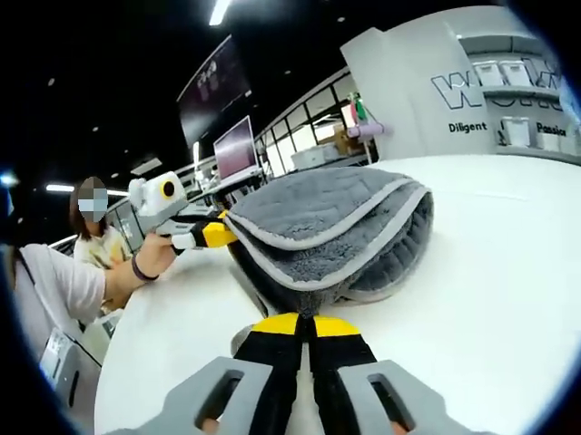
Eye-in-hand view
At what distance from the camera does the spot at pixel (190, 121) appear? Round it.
32 inches.

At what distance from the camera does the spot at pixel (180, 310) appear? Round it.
7 inches.

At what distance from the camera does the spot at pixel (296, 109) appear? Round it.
173 inches.

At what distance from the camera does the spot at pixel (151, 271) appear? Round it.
10 inches.

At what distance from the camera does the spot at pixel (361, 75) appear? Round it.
79 inches.

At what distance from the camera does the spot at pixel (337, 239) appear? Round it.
4 inches.

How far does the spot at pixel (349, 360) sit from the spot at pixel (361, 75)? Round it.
120 inches.

